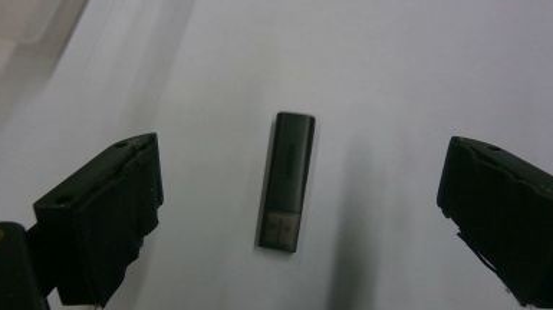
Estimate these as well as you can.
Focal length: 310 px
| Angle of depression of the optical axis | 73° |
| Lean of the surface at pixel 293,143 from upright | 89° |
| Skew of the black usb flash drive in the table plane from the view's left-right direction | 82° |
